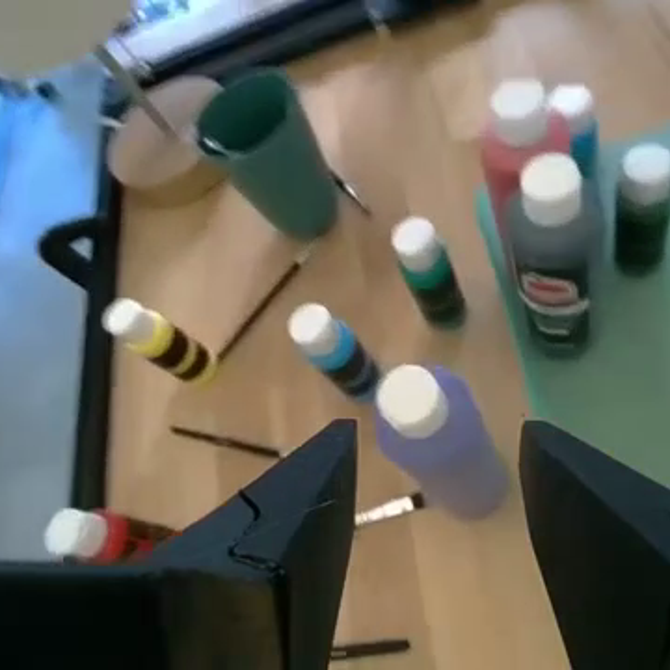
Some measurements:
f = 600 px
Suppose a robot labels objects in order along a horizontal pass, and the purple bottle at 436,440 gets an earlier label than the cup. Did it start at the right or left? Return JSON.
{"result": "right"}
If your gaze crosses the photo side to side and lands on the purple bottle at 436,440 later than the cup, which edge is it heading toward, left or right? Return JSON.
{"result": "right"}
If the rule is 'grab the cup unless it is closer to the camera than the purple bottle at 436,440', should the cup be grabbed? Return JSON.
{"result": "yes"}
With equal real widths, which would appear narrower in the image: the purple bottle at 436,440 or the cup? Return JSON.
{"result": "the cup"}
